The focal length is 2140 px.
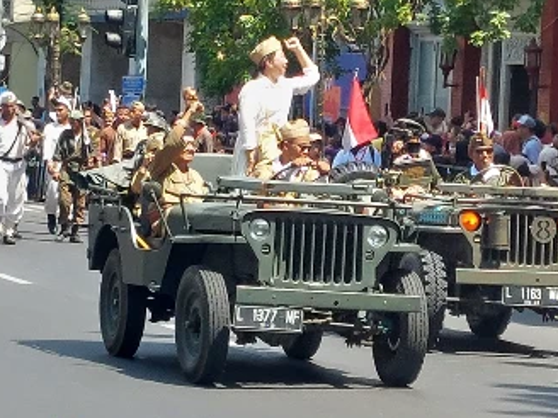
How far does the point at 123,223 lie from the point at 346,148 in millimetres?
10216

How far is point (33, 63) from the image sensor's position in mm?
63050

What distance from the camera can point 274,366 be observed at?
1445cm

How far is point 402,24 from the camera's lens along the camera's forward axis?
33.9m

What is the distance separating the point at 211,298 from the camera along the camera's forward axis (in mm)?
12828

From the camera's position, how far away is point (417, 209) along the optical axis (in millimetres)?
15645

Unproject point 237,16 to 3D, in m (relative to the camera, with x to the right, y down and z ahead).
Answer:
(-0.67, -3.12, 34.59)

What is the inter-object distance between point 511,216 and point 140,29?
20771 mm

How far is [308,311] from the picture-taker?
13.3 metres

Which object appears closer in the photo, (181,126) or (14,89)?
(181,126)

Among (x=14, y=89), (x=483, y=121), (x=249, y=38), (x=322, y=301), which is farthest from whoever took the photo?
(x=14, y=89)

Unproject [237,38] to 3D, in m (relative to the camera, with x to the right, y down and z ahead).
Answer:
(-0.68, -2.78, 34.78)

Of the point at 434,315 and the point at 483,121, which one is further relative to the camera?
the point at 483,121

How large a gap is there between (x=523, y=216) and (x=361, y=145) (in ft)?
29.9

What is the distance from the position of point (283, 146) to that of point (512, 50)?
73.2 ft

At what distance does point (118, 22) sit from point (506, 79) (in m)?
6.69

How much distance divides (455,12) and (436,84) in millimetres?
5842

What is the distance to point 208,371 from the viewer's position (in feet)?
42.4

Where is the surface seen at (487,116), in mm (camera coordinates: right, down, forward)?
(2364, -1052, 24182)

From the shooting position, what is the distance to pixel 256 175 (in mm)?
14211

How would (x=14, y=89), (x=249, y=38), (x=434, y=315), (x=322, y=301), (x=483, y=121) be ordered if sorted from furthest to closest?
(x=14, y=89), (x=249, y=38), (x=483, y=121), (x=434, y=315), (x=322, y=301)

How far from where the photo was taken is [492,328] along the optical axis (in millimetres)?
17174
